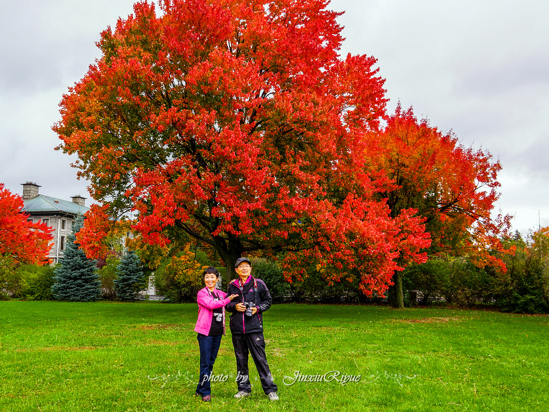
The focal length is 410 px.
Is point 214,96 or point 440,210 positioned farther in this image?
point 440,210

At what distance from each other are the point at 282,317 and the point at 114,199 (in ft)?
24.1

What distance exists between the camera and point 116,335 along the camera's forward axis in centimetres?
985

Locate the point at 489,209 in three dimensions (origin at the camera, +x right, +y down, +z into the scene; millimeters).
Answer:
(9042, 136, 18165)

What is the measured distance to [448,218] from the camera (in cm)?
1982

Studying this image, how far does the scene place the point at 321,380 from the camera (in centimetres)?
580

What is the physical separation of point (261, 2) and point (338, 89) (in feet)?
14.0

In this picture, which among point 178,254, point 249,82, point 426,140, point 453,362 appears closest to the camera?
point 453,362

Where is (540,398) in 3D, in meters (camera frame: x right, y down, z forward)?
(3.25, 2.36, 5.32)

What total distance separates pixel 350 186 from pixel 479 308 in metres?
11.6

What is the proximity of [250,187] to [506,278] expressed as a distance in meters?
15.4

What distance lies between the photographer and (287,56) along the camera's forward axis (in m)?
13.7

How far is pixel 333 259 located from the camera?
13.5 meters

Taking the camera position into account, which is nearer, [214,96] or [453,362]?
[453,362]

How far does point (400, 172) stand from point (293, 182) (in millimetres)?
7533

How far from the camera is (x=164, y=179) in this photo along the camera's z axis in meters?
11.9

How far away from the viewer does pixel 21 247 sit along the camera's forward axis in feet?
89.2

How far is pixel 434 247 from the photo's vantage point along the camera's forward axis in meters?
19.5

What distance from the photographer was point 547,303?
1961cm

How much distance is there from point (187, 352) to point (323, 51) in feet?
37.0

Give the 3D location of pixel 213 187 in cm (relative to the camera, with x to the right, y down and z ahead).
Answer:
(-174, -52, 1157)

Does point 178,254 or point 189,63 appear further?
point 178,254

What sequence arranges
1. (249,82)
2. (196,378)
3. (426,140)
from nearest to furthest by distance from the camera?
(196,378) < (249,82) < (426,140)
